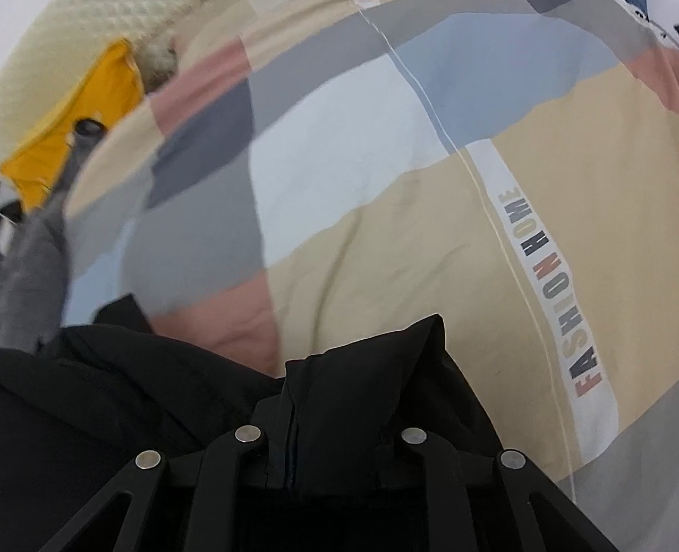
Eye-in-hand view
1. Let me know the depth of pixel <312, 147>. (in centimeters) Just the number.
28.8
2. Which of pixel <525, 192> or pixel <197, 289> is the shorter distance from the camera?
pixel <525, 192>
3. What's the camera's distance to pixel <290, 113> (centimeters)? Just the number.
31.8
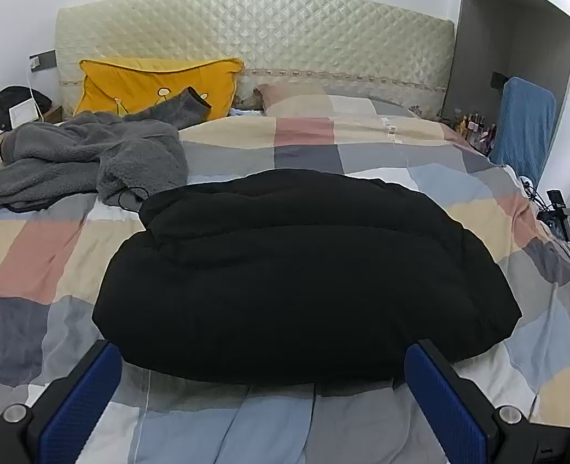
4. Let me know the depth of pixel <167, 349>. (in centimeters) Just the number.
29.3
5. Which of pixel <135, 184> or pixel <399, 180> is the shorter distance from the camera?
pixel <135, 184>
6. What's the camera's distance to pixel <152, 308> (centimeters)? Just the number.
30.1
